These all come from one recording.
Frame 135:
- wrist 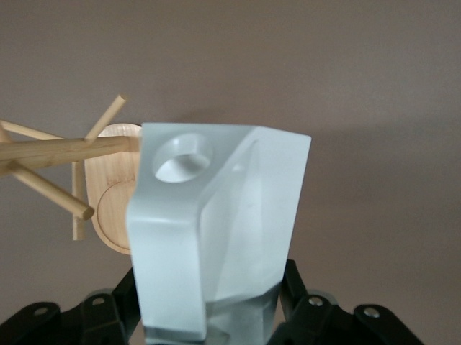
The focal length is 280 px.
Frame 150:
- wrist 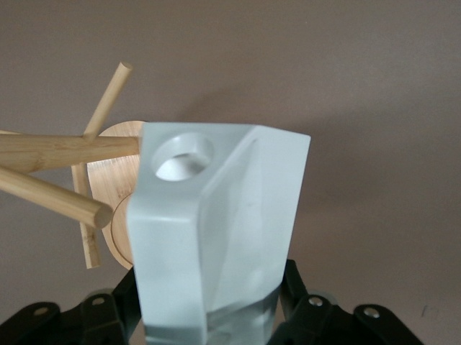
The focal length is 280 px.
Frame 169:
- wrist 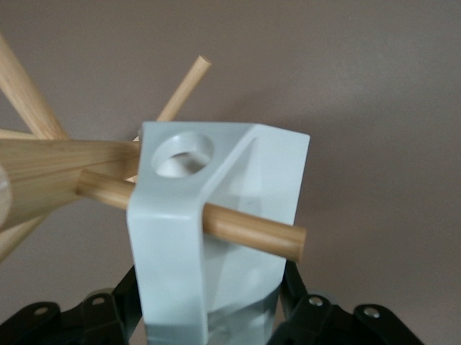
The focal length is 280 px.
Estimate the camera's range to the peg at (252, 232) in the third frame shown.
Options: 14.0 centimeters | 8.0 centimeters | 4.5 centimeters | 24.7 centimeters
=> 8.0 centimeters
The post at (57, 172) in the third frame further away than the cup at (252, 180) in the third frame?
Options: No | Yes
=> No
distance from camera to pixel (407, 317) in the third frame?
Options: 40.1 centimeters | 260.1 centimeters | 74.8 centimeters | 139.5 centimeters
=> 40.1 centimeters
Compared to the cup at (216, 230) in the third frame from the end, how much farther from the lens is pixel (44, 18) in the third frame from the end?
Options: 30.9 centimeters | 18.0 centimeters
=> 30.9 centimeters
